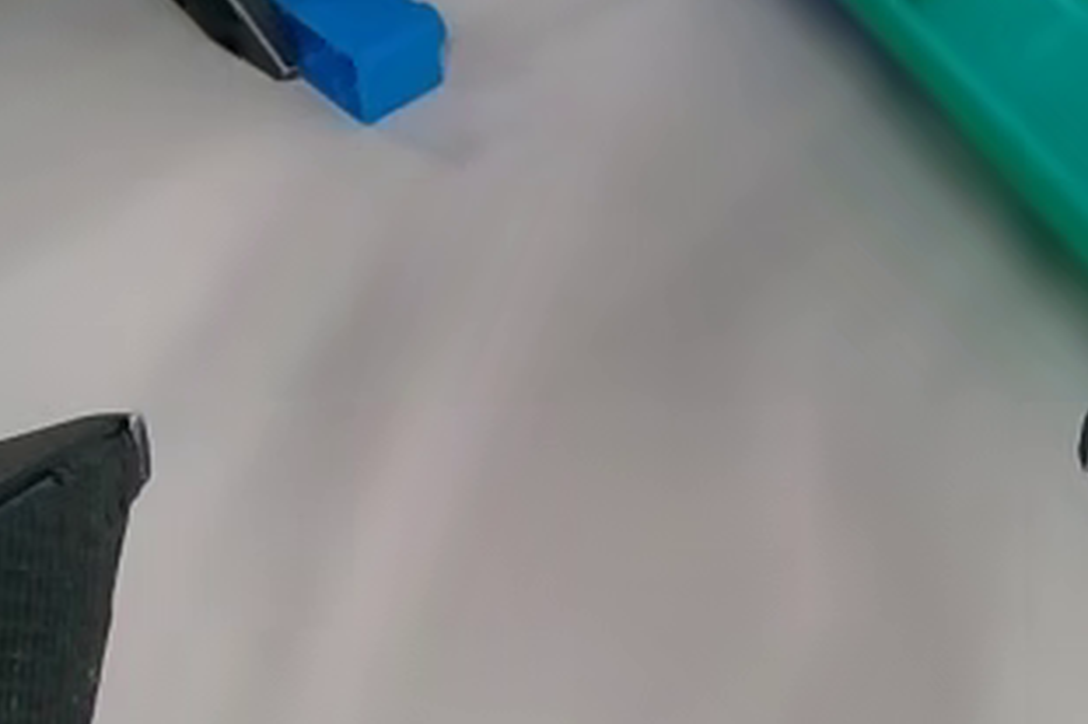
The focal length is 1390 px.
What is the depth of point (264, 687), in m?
0.185
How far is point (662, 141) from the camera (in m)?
0.265
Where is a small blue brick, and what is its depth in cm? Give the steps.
Pixel: (372, 47)
Edges: (300, 63), (413, 1)
Span in pixels = sqrt((413 - 300)**2 + (63 - 1)**2) = 129 px
Real span ~ 2.4 cm
Distance = focal length * real span / span in pixels = 1390 * 2.4 / 129 = 25.9 cm
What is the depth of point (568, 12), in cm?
29.1
